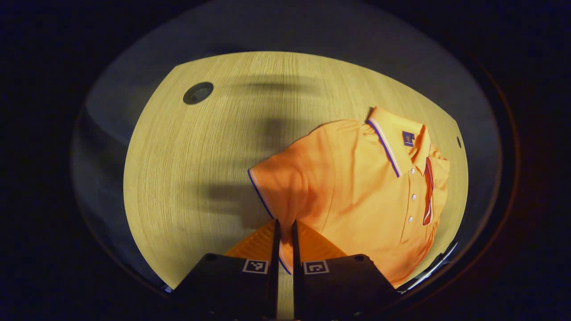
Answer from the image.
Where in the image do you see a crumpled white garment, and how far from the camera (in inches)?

I don't see the crumpled white garment anywhere in the frame.

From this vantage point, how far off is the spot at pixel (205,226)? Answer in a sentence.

The camera is separated from the spot at pixel (205,226) by 5.8 inches.

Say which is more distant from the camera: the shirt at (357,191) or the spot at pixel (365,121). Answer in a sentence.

Between the shirt at (357,191) and the spot at pixel (365,121), the more distant from the lens is the spot at pixel (365,121).

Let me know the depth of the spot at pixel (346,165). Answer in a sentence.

The camera is separated from the spot at pixel (346,165) by 6.7 inches.

